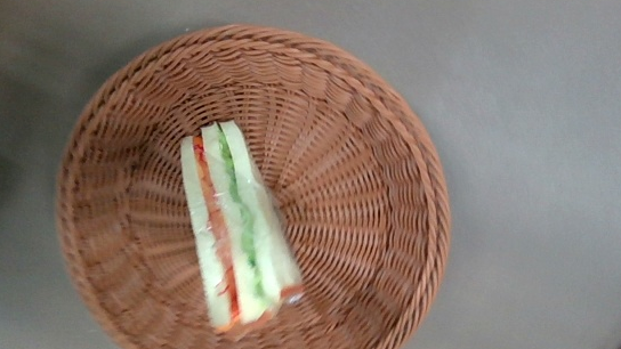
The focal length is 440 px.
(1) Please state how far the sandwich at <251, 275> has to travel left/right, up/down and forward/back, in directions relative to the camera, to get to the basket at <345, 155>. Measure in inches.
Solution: right 2.5 in, up 3.1 in and forward 3.3 in
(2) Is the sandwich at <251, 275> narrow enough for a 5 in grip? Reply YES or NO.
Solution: YES
